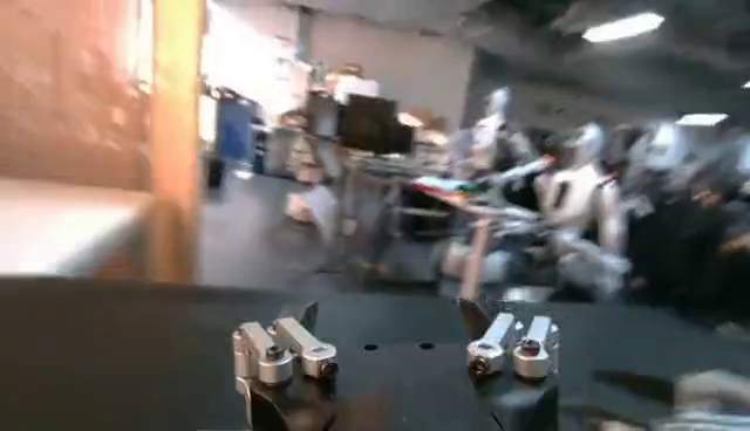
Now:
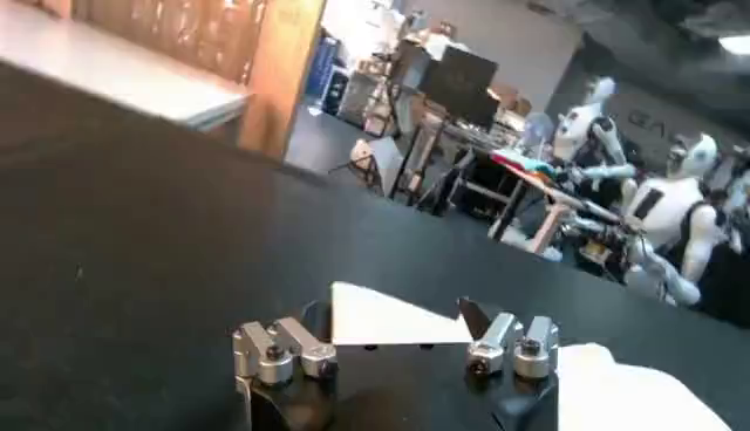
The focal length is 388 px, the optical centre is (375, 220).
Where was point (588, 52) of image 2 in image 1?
[484, 62]
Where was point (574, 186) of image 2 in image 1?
[498, 190]
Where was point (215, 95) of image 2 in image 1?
[106, 217]
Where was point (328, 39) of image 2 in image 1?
[243, 101]
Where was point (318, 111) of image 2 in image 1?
[247, 174]
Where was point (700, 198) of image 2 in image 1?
[599, 181]
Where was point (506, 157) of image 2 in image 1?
[427, 185]
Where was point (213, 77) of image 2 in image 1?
[106, 194]
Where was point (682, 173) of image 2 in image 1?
[581, 162]
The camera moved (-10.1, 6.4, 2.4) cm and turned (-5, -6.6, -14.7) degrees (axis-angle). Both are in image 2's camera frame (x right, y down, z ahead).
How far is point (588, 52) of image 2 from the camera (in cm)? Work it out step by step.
Same point in image 1: (484, 62)
Lens distortion: small
Without the rotation = (484, 62) rotated by (5, 6.6, 14.7) degrees = (584, 55)
Disparity in x = 584 - 588 = -4 px, too small to triangulate
Depth by eye ≈ 697.6 cm
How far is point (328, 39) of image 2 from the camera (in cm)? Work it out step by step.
Same point in image 1: (243, 101)
Lens distortion: small
Without the rotation = (243, 101) rotated by (5, 6.6, 14.7) degrees = (326, 42)
Disparity in y = 42 - 39 = 3 px, too small to triangulate
Depth by eye ≈ 729.0 cm
